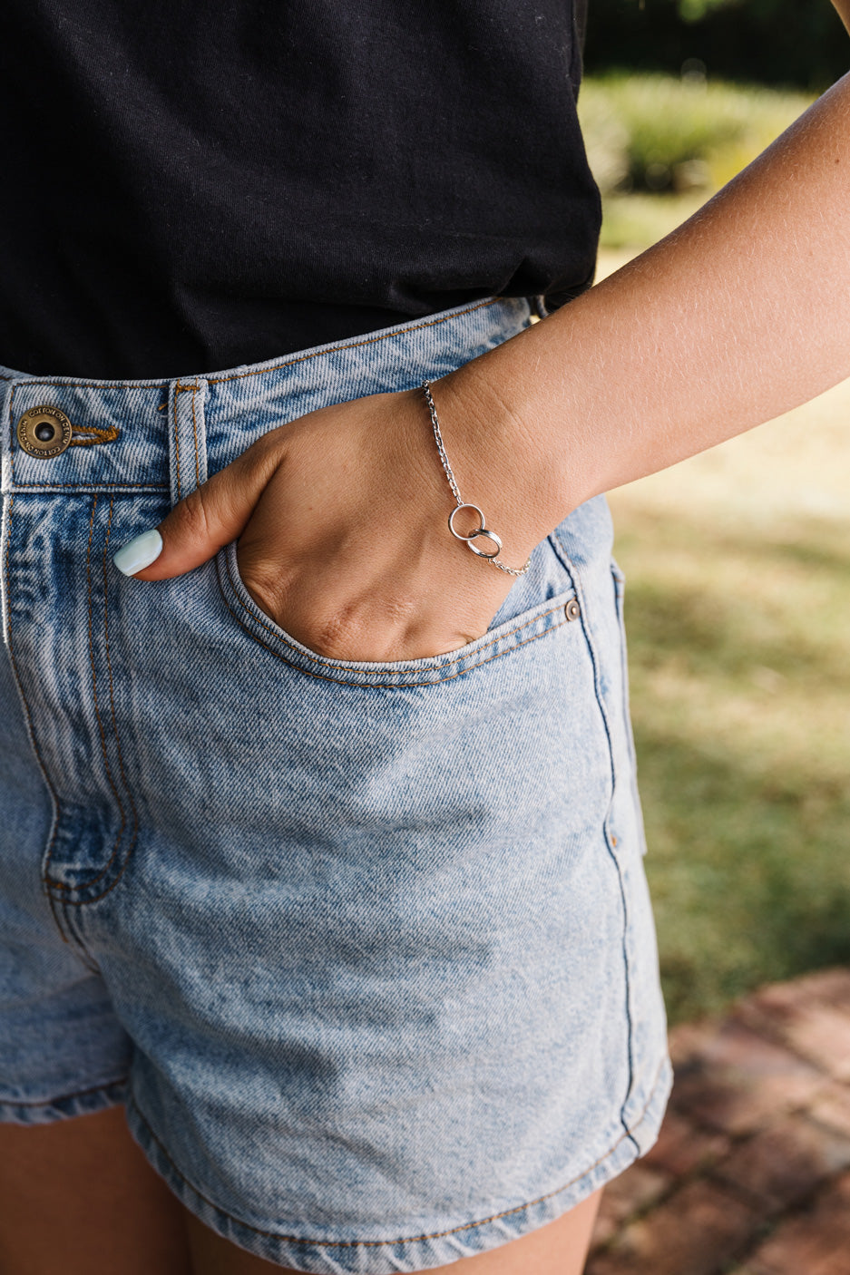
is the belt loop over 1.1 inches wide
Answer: No.
